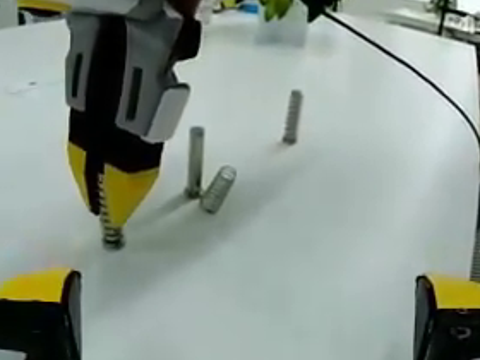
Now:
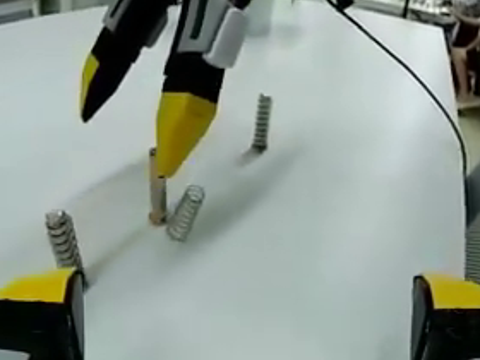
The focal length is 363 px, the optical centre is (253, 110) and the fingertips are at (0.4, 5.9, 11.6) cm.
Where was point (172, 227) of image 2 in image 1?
[205, 200]
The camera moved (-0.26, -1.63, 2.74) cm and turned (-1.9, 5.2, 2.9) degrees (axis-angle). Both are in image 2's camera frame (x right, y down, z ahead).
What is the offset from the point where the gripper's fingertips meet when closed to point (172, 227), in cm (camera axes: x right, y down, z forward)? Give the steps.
Same point in image 1: (205, 200)
Lens distortion: too large to triangulate
Depth ≈ 24.4 cm
Right of the camera ≈ -5.8 cm
Down from the camera ≈ 8.2 cm
Offset = (right, down, depth) - fingertips = (-5.8, 8.2, 24.4) - (0.4, 5.9, 11.6) = (-6.2, 2.3, 12.8) cm
Between the fingers? no
